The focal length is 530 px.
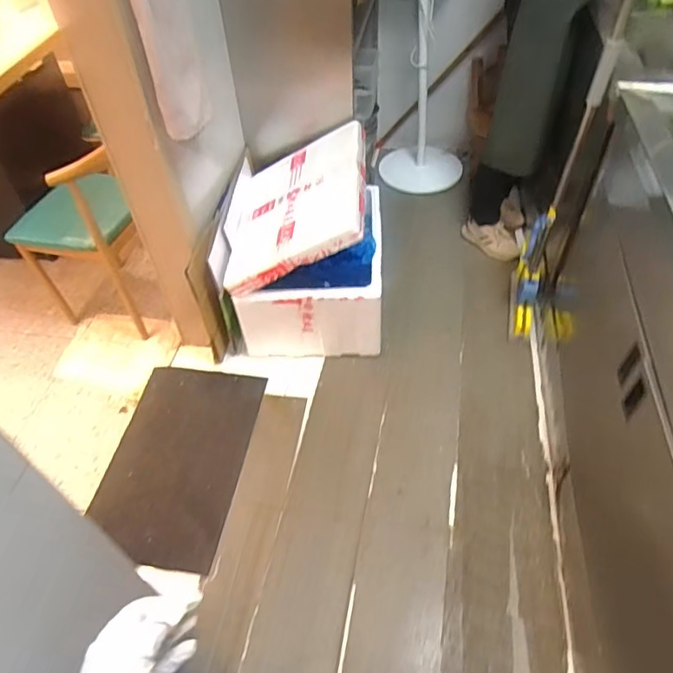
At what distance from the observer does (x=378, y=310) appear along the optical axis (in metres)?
1.620

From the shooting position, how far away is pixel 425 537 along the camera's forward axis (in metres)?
1.365

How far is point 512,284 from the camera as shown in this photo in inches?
76.20

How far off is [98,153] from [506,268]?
4.723 ft

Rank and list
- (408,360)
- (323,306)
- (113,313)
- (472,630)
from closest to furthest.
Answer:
(472,630) → (323,306) → (408,360) → (113,313)

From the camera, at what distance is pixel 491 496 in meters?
1.420

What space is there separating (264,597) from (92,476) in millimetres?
627

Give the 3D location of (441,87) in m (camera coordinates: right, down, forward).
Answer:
(0.453, -1.072, 2.270)

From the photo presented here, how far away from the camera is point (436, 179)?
243.1 centimetres

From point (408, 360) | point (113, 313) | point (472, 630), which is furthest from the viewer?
point (113, 313)

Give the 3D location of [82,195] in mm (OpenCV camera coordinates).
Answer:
(-690, -383, 1435)

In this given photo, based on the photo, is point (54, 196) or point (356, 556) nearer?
point (356, 556)

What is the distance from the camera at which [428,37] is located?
81.02 inches

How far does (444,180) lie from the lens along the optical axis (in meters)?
2.439

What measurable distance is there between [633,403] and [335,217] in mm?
839

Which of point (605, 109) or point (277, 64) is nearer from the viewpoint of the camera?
point (605, 109)

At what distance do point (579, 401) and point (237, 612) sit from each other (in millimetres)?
996

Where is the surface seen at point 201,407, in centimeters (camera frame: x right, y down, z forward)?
(-42.4, 22.2, 166.2)

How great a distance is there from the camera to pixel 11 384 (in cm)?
172.3

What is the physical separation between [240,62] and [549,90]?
1054 millimetres

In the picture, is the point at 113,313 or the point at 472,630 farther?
the point at 113,313

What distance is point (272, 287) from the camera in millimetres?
1543

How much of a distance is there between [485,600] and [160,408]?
1061 mm
